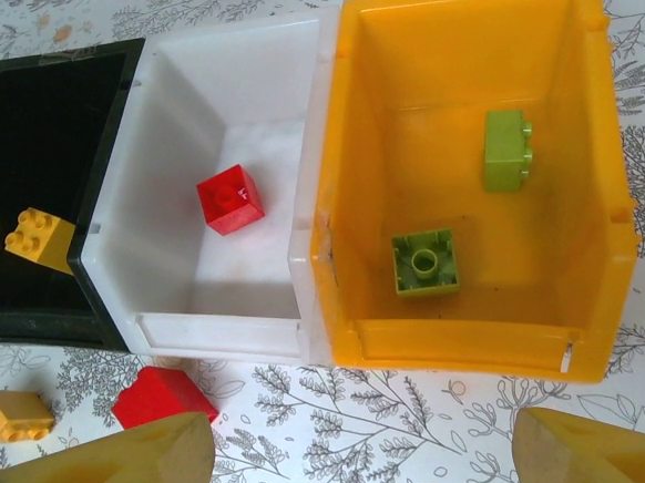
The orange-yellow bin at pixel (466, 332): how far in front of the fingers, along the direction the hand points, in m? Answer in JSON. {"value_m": 0.091}
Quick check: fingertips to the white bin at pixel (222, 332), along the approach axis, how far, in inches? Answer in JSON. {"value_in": 4.6}
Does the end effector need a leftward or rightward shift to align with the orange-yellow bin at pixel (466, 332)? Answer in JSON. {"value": "right"}
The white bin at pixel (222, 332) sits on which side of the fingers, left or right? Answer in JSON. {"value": "left"}
